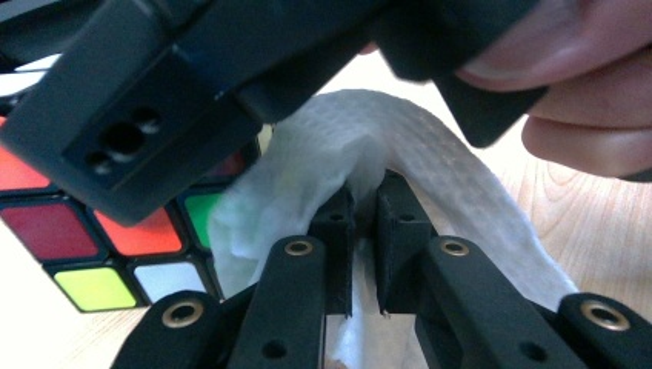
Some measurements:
Depth reading at pixel (359, 269)? Give it in mm. Return JSON.
Answer: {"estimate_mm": 105}
Which has the lower depth value, the cube at pixel (93, 237) or pixel (448, 220)? Return JSON.
Answer: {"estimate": "cube at pixel (93, 237)"}
Let me know the depth of pixel (49, 345). Give it in mm. Return JSON.
Answer: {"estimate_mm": 152}
